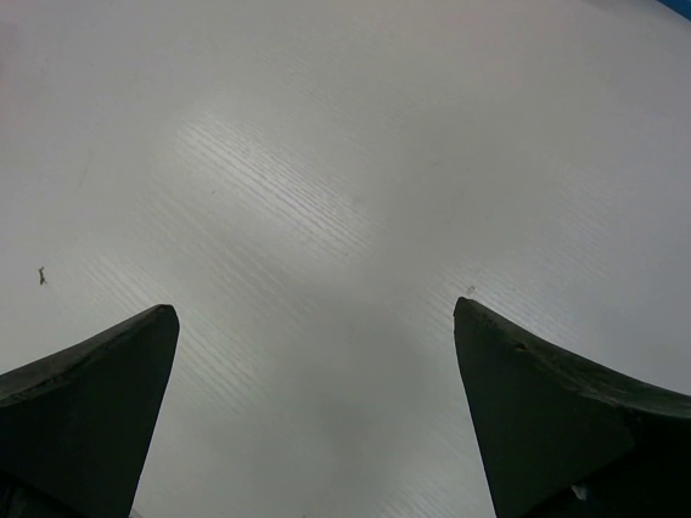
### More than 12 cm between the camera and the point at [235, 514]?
yes

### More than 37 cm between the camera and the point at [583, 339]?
no

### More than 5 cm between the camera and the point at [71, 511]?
yes

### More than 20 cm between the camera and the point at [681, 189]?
yes

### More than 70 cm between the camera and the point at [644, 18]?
no

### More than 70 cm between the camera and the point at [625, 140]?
no

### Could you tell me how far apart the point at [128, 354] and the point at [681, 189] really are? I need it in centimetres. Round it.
about 31 cm

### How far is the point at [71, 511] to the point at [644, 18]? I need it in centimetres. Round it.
about 38 cm

